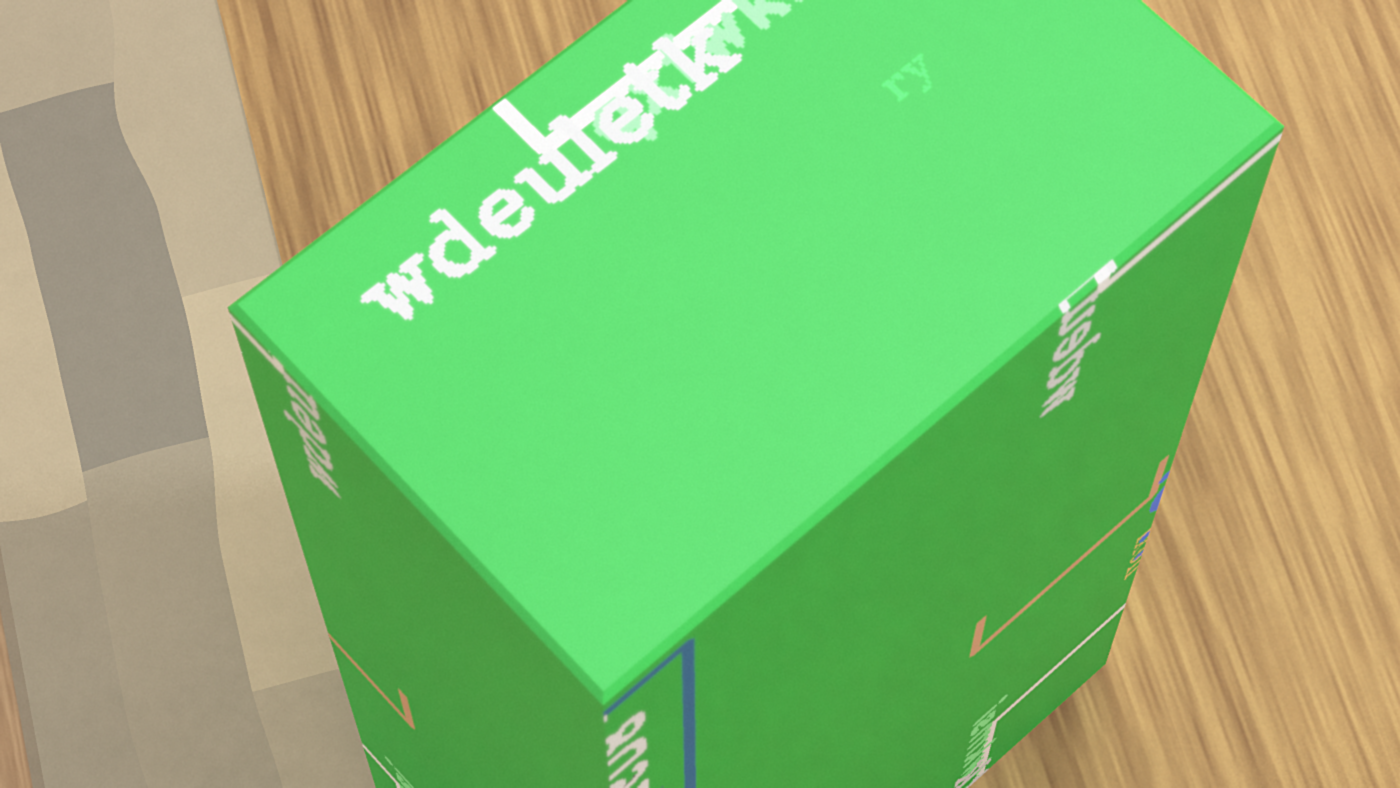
In this picture, how far from the camera is the point at (518, 539)?
Answer:
0.300 m
From the camera, how far is the point at (1101, 123)?
Answer:
0.319 m
Work out how far the point at (832, 35) is from the camera's viewpoint.
Answer:
0.324 m
Checking: how far is the point at (1162, 101) from my camera right now?
Answer:
0.320 m
What's the camera depth reading for the point at (618, 201)?
Answer:
0.316 m
Guess how far the point at (609, 74) is from the lens.
Answer:
0.322 m
camera to the point at (878, 128) distance pls
Answer:
0.319 m
Tell me the distance between the point at (832, 35) and the point at (1101, 123).
Answer:
0.029 m
